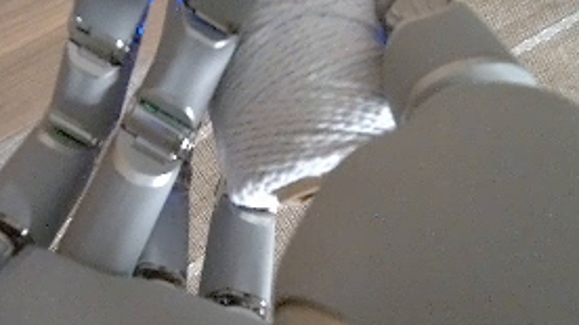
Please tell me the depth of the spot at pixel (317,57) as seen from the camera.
10.6 centimetres
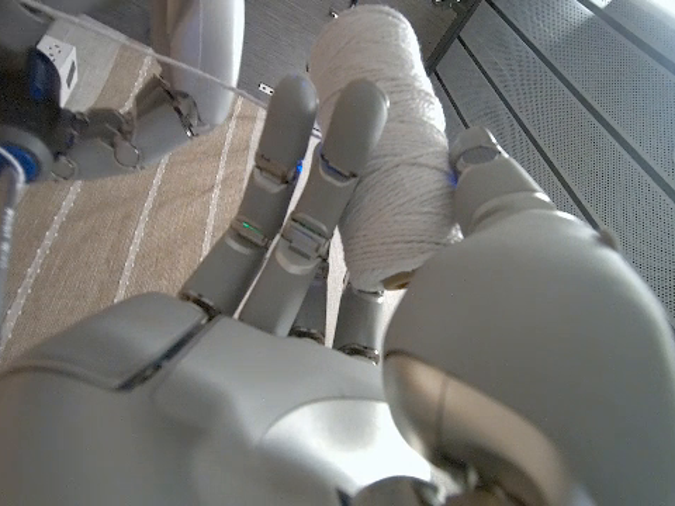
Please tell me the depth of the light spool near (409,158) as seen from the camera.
11.1 centimetres
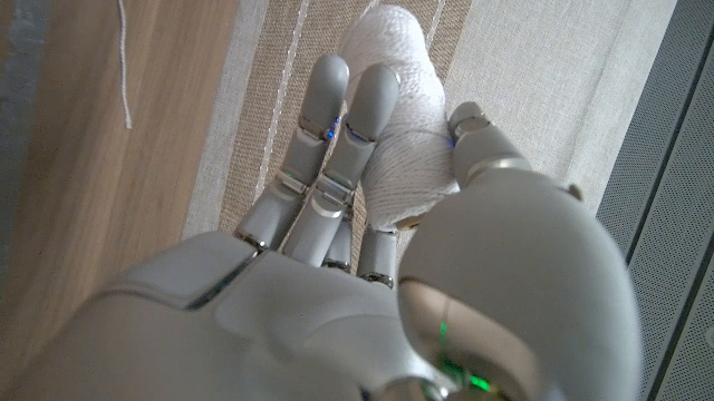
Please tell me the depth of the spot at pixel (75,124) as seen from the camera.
18.0 centimetres
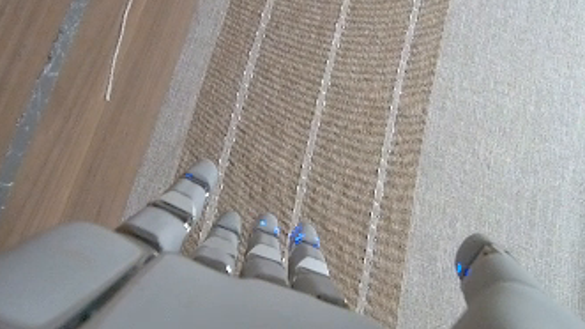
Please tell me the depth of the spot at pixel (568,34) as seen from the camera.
66.5 centimetres
